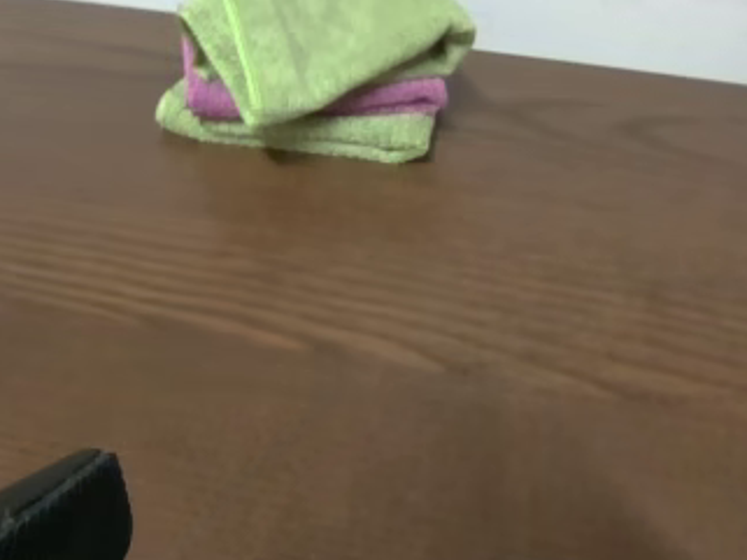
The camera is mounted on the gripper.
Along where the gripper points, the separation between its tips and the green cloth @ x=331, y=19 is 39 centimetres.
